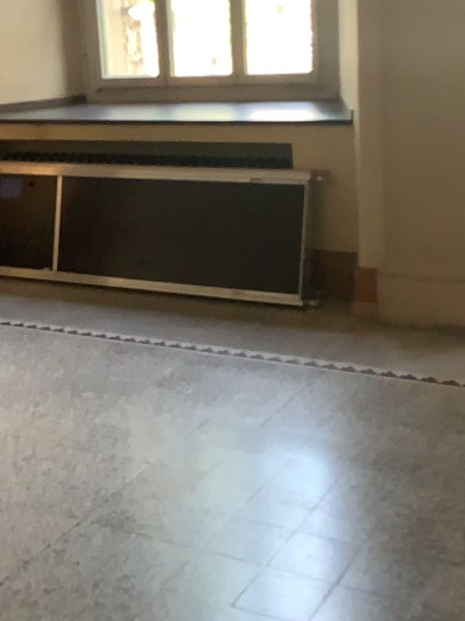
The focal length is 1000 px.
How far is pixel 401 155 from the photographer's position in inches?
173

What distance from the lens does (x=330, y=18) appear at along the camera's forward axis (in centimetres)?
469

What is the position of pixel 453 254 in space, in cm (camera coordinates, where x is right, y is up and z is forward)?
(97, 25, 441)

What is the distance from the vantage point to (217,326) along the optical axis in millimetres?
4678

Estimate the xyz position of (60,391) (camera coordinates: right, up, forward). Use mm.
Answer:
(-676, -320, 3950)

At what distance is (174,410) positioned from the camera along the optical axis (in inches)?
147

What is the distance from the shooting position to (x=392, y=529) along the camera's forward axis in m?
2.84

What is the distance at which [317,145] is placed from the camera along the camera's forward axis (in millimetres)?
4911

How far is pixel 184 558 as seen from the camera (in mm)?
2743

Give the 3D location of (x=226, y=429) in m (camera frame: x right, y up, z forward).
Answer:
(-0.02, -0.42, 3.55)

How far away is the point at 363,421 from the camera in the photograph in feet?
11.8

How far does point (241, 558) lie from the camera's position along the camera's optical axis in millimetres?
2732
